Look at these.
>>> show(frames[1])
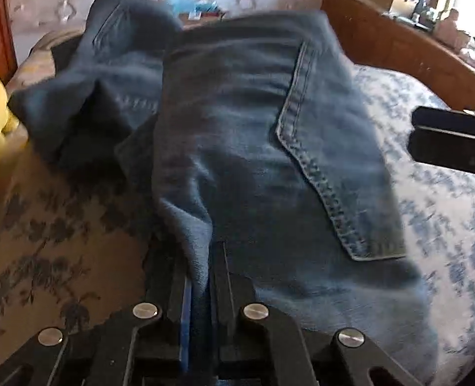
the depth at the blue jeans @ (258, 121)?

13.9 cm

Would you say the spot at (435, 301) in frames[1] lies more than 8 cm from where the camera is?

yes

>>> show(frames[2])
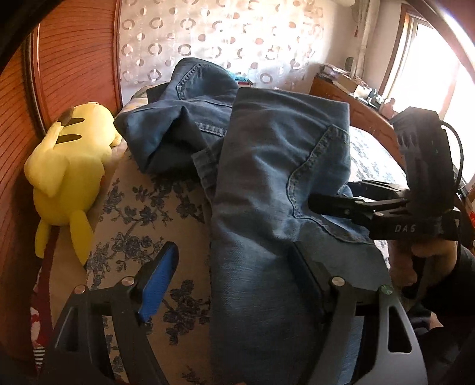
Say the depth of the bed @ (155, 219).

16.6 cm

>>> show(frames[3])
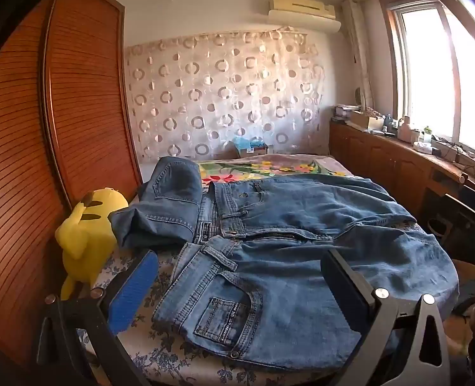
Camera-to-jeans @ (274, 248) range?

30.9 cm

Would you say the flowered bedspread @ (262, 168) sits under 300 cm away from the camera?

yes

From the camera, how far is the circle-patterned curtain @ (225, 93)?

201.0 cm

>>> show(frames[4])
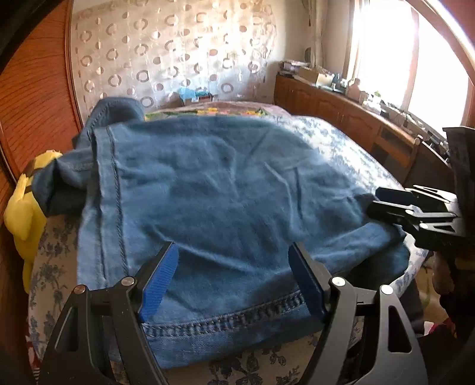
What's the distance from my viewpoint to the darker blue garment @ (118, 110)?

27.8 cm

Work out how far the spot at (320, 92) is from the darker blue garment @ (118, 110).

185.5 cm

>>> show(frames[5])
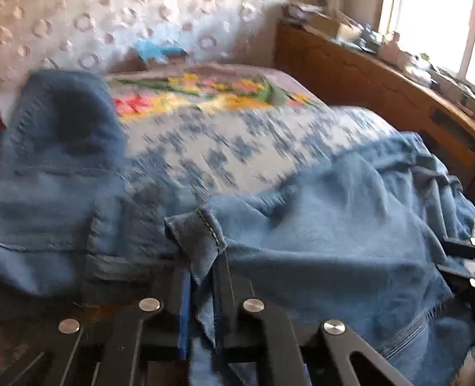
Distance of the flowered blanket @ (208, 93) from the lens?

115.1 cm

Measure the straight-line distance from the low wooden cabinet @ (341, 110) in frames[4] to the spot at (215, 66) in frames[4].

143.3 cm

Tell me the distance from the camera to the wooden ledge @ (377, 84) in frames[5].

140.8 cm

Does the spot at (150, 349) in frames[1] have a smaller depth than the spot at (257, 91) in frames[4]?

yes

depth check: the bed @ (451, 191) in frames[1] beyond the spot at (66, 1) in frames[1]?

no

